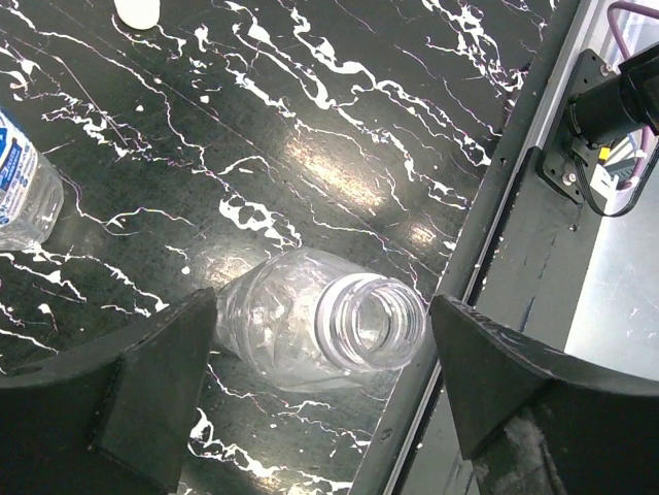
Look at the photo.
Identify whichever of the surface at 64,278 and the surface at 170,363 lies farther from the camera.
The surface at 64,278.
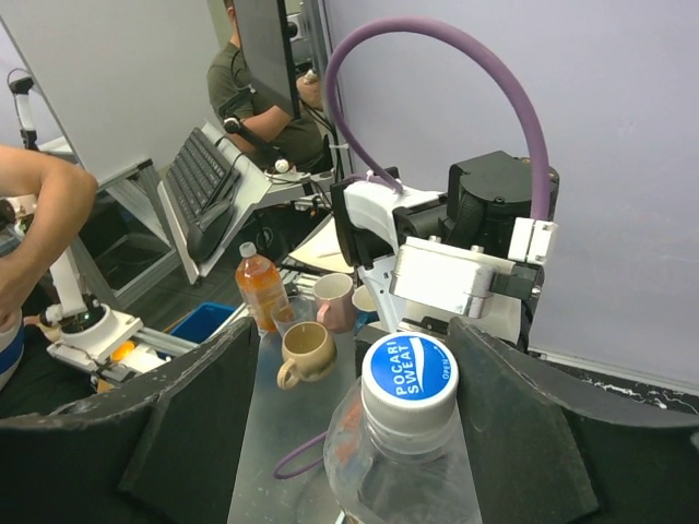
Identify whichever of the surface at 153,64 and the surface at 179,376 lies farther from the camera.
The surface at 153,64.
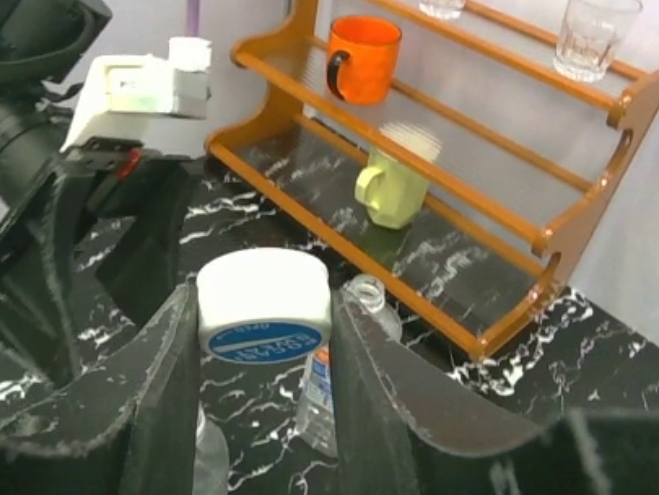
Identify whichever of the surface at 329,459 and the surface at 645,295 lies farther from the camera.
The surface at 645,295.
